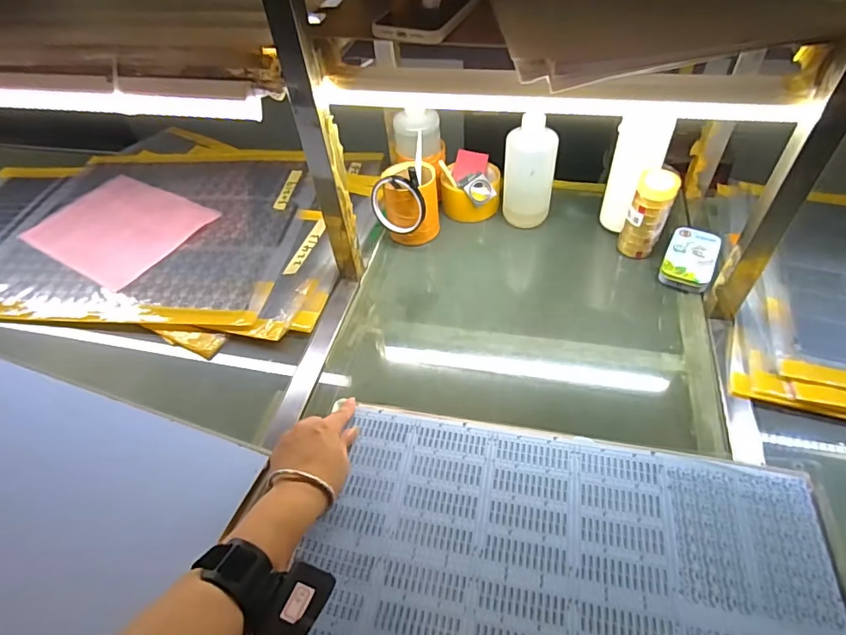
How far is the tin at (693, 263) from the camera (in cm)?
67.0
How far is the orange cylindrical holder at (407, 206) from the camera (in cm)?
73.6
